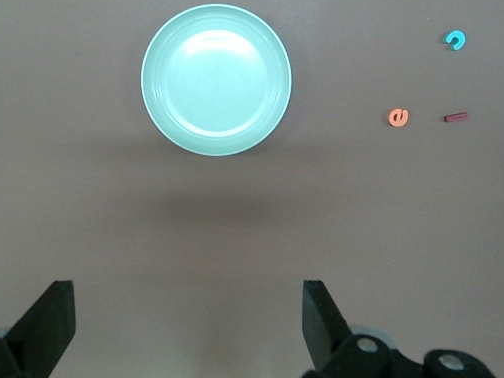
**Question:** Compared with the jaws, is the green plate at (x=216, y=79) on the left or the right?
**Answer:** That's right.

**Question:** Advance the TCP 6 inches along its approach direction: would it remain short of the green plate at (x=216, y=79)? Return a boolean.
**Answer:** true

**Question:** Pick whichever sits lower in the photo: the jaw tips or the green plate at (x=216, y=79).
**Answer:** The jaw tips are lower in the photo.

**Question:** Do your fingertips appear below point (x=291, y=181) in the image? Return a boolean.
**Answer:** True.

